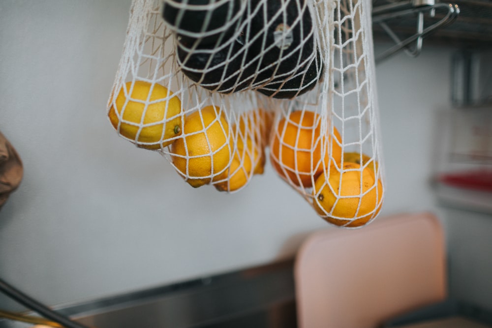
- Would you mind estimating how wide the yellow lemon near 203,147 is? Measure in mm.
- I'd estimate 56 mm.
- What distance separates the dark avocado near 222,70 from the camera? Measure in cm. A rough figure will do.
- 41 cm from the camera.
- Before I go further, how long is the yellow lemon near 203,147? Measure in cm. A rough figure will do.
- Around 8 cm long.
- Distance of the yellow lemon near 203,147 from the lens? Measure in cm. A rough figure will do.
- It's about 45 cm away.
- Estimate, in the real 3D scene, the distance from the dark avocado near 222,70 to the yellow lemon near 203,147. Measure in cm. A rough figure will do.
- 8 cm
